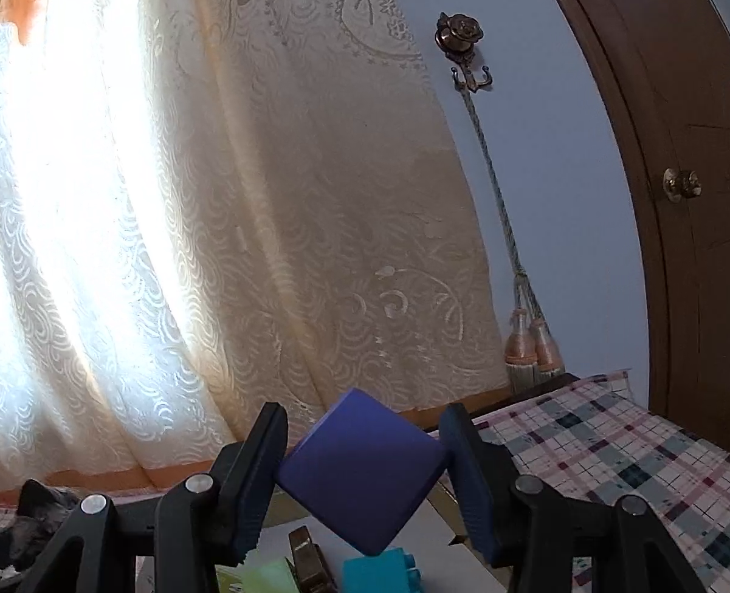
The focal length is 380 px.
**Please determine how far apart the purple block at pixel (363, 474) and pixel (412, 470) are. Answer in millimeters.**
13 mm

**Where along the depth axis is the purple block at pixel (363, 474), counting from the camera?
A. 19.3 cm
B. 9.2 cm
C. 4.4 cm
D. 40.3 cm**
B

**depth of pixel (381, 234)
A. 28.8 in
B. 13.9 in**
B

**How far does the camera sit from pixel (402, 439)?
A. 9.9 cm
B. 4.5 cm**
A

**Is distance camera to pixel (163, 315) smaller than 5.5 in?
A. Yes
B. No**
B

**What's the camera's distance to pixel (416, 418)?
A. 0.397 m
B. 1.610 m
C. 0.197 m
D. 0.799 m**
A

